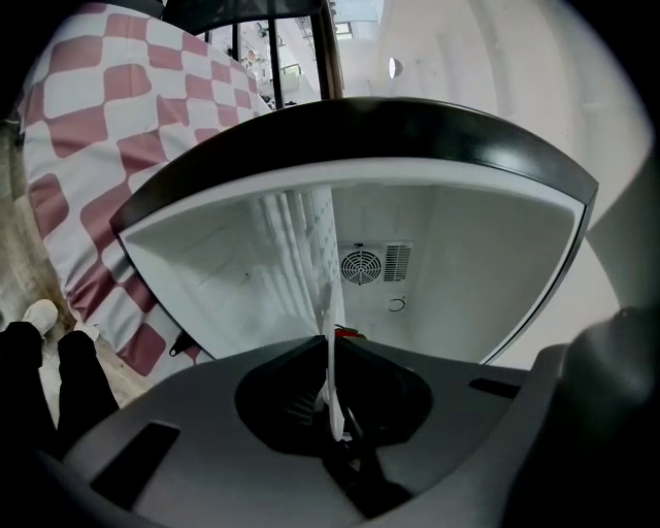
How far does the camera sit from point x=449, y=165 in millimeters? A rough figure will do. 42 millimetres
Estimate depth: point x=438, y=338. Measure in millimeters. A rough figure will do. 218 millimetres
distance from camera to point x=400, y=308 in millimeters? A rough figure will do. 357 millimetres
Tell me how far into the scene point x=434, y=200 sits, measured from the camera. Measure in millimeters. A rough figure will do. 215 millimetres
